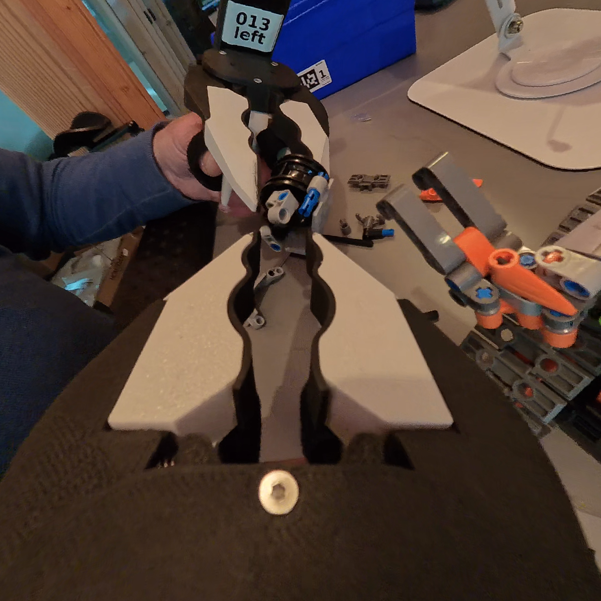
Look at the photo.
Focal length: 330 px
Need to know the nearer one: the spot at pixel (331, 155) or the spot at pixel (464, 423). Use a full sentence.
Measured from the camera, the closer of the spot at pixel (331, 155) and the spot at pixel (464, 423) is the spot at pixel (464, 423).
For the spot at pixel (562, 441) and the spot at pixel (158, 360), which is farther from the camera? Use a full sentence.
Between the spot at pixel (562, 441) and the spot at pixel (158, 360), the more distant from the lens is the spot at pixel (562, 441).
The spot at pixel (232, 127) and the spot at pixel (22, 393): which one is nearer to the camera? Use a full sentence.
Between the spot at pixel (232, 127) and the spot at pixel (22, 393), the one more in the foreground is the spot at pixel (232, 127).
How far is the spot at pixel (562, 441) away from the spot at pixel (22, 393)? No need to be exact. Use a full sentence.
Measured point to point, the spot at pixel (562, 441) and the spot at pixel (22, 393) are 33 cm apart.
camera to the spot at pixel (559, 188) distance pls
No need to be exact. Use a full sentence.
In this image, the depth of the spot at pixel (559, 188) is roughly 22 cm.
